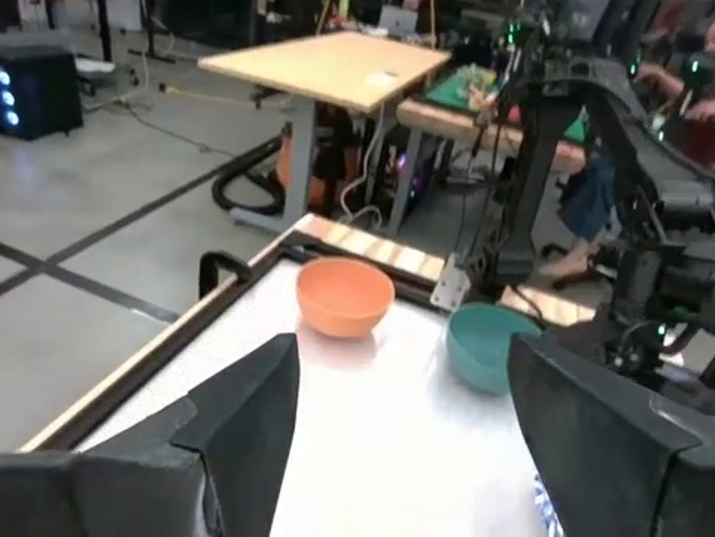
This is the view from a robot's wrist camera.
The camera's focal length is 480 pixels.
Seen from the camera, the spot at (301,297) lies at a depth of 723 millimeters.
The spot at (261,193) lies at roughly 3252 millimeters from the camera.
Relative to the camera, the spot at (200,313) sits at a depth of 755 millimeters.
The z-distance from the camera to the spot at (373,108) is 2015 millimeters.
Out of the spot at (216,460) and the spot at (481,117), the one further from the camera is the spot at (481,117).
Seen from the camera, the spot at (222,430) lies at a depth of 63 millimeters.
